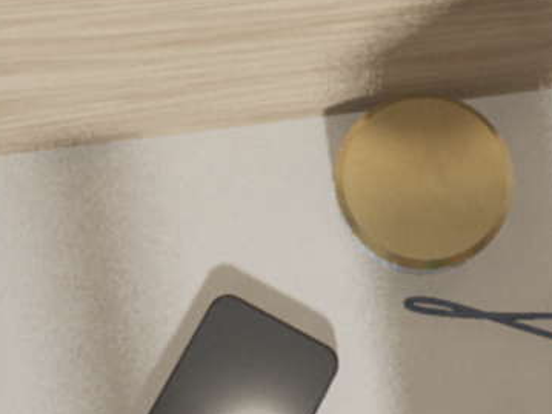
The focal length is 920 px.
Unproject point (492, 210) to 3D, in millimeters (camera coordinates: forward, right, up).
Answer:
(421, 100, -2)

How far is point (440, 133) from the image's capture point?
429mm

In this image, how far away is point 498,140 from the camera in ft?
1.40

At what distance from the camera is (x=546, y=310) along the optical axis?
446 mm

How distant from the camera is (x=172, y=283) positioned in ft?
1.52

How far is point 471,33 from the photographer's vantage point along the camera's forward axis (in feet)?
1.20

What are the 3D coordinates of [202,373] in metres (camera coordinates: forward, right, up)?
(0.446, -0.033, -0.076)

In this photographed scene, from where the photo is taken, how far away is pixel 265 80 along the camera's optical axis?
15.82 inches

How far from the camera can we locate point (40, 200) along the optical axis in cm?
47.4

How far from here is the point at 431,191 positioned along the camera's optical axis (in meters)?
0.42
